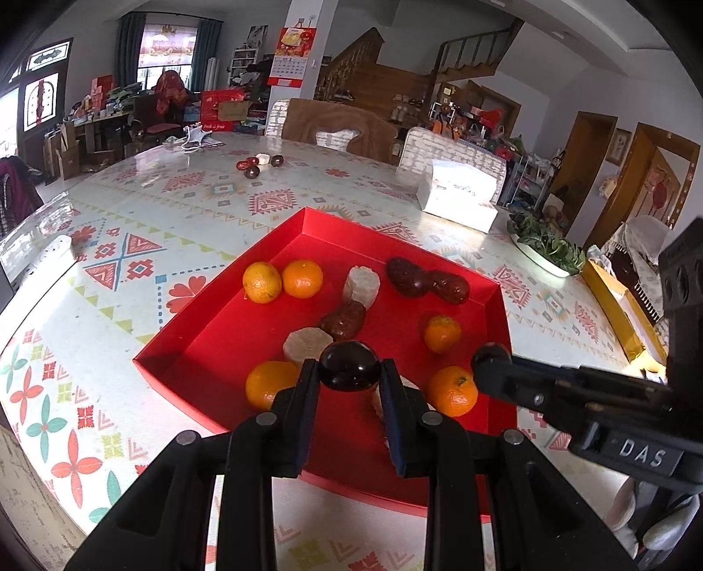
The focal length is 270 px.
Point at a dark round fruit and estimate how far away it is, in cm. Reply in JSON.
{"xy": [350, 366], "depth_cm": 11.0}
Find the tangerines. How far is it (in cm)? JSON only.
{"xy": [453, 390], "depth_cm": 15.8}
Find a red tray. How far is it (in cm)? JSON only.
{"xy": [228, 322], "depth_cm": 19.2}
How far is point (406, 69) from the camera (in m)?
3.261
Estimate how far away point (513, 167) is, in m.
3.154
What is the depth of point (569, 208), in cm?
251.9
